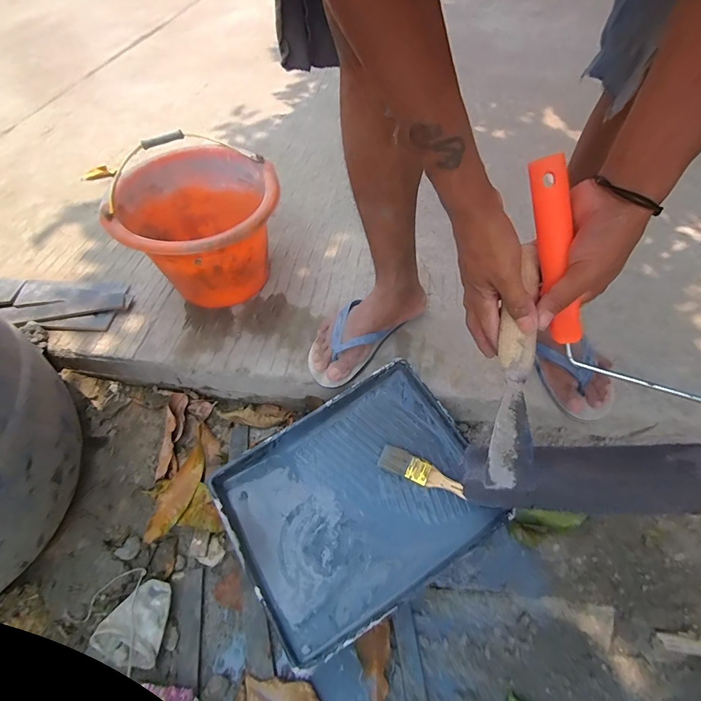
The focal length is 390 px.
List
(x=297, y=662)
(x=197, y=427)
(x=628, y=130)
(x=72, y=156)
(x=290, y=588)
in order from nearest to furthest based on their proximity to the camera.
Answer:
(x=628, y=130) → (x=297, y=662) → (x=290, y=588) → (x=197, y=427) → (x=72, y=156)

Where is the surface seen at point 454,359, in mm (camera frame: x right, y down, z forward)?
(175, 16, 660)

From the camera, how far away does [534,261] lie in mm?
366

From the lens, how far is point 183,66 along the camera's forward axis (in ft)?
5.006

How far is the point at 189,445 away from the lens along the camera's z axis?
0.702m

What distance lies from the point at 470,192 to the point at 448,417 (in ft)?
1.190

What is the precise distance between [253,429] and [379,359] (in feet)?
0.856

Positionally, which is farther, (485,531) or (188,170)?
(188,170)

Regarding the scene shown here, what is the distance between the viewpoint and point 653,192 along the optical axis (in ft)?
0.981

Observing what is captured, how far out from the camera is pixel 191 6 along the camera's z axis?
2009mm

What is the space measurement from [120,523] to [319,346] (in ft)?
1.390

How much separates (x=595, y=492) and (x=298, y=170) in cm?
98.1

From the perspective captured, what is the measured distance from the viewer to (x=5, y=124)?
1.219 metres

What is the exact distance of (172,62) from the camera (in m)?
1.551

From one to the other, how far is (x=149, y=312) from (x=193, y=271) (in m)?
0.181

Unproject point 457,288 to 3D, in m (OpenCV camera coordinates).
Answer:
(0.207, -0.121, 0.757)

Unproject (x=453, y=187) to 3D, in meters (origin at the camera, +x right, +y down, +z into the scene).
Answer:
(0.083, -0.131, 0.314)

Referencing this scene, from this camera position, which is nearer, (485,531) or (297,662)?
(297,662)

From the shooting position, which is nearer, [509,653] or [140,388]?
[509,653]

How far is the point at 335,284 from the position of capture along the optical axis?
2.549 ft

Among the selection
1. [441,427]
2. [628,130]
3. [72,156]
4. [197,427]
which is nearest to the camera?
[628,130]

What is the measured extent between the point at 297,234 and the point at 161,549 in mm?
658

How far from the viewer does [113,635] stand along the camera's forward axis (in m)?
0.519
